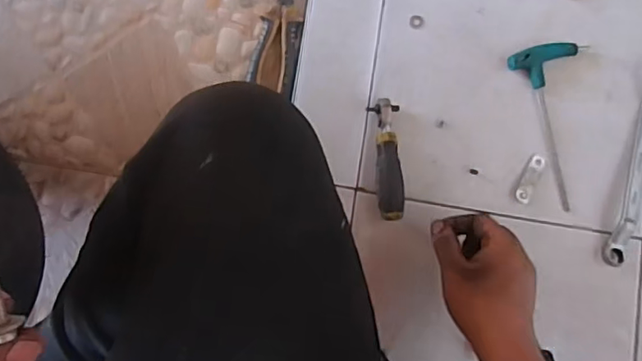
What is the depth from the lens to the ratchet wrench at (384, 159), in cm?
56.8
